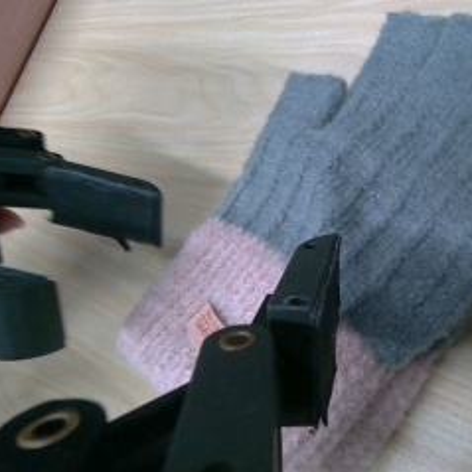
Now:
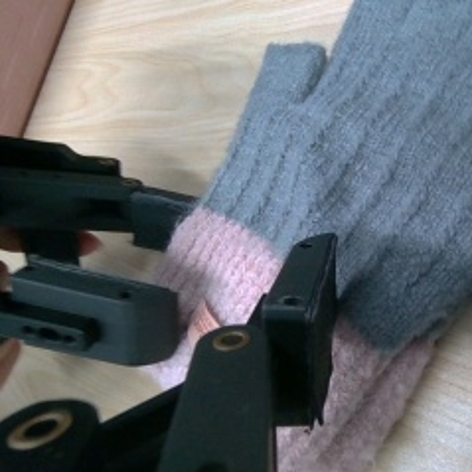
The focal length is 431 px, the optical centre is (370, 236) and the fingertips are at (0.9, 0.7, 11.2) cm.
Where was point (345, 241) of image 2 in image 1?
[354, 257]
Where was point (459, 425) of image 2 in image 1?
[451, 436]
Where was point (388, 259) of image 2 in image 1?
[394, 280]
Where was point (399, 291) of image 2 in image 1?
[406, 310]
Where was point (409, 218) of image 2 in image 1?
[417, 243]
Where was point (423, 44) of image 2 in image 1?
[439, 90]
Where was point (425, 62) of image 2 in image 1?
[440, 106]
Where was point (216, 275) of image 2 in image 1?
[227, 282]
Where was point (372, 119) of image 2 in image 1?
[388, 152]
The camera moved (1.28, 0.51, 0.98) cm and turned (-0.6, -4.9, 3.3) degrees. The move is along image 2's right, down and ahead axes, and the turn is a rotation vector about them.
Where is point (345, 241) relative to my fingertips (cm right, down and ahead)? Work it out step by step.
Match in image 1: (354, 257)
Lens distortion: small
With the camera's turn undone = (354, 257) rotated by (0.6, 4.9, -3.3) degrees = (392, 252)
Parallax in x = 392 - 345 = 47 px
Pixels from centre = 392 - 370 = 22 px
Depth = (focal length · move right - pixels from centre · move ahead) / parallax = (431 · 1.28 - 22 · 0.98) / 47 = (551.68 - 21.56) / 47 = 530.12 / 47 = 11.3 cm
Right of the camera = (x - centre x) · depth / focal length = (345 - 370) · 11.3 / 431 = -0.7 cm
Down from the camera = (y - centre y) · depth / focal length = (241 - 236) · 11.3 / 431 = 0.1 cm
Offset = (right, down, depth) - fingertips = (-0.7, 0.1, 11.3) - (0.9, 0.7, 11.2) = (-1.6, -0.6, 0.1) cm
Between the fingers? yes
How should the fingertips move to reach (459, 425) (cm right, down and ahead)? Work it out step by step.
Match in image 1: (451, 436)
Lens distortion: small
With the camera's turn undone = (451, 436) rotated by (0.6, 4.9, -3.3) degrees = (501, 429)
Parallax in x = 501 - 459 = 42 px
Pixels from centre = 501 - 370 = 131 px
Depth = (focal length · move right - pixels from centre · move ahead) / parallax = (431 · 1.28 - 131 · 0.98) / 42 = (551.68 - 128.38) / 42 = 423.3 / 42 = 10.1 cm
Right of the camera = (x - centre x) · depth / focal length = (459 - 370) · 10.1 / 431 = 2.1 cm
Down from the camera = (y - centre y) · depth / focal length = (425 - 236) · 10.1 / 431 = 4.4 cm
Offset = (right, down, depth) - fingertips = (2.1, 4.4, 10.1) - (0.9, 0.7, 11.2) = (1.2, 3.7, -1.1) cm
Between the fingers? no
